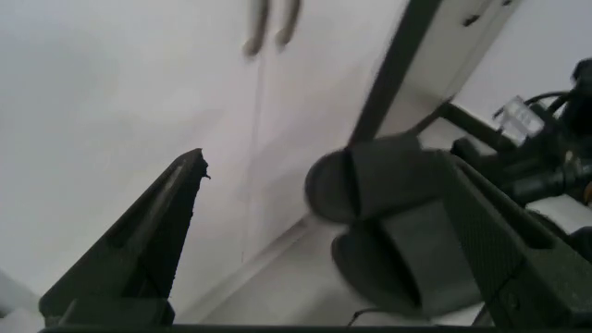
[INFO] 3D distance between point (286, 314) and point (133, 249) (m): 0.62
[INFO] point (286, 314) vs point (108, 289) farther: point (286, 314)
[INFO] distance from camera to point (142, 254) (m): 0.08
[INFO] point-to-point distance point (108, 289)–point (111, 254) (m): 0.01
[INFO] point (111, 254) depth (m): 0.07
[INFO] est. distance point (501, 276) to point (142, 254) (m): 0.10
